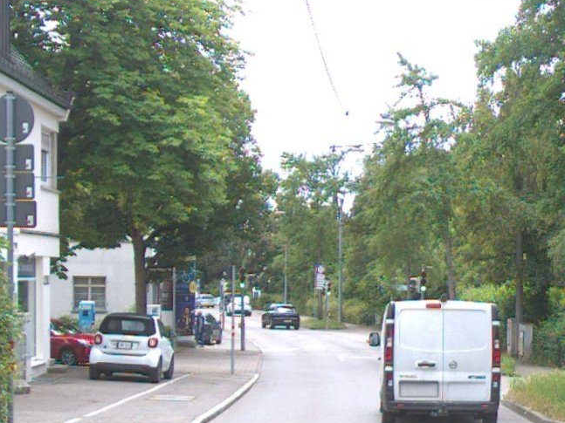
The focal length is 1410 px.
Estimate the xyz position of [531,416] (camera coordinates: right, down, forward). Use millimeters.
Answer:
(4353, 3425, 24402)

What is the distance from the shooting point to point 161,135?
126 ft

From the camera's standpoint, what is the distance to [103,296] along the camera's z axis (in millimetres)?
66344

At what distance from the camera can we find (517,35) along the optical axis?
28.9 meters

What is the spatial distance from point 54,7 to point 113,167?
4.16m

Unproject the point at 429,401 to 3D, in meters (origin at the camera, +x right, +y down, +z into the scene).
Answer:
(2.17, 2.72, 20.95)

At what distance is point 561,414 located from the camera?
22454 mm

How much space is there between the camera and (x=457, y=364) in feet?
68.9

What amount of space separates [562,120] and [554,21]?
76.5 inches

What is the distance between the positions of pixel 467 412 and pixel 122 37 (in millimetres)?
20896

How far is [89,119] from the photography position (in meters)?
43.7

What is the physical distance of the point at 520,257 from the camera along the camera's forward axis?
5341cm

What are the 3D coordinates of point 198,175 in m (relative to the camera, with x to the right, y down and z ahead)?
(-2.40, -0.96, 42.03)

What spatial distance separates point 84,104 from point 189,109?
342 centimetres

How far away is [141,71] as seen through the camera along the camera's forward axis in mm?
40533

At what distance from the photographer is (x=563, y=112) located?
28.4m

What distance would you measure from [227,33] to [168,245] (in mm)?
15335
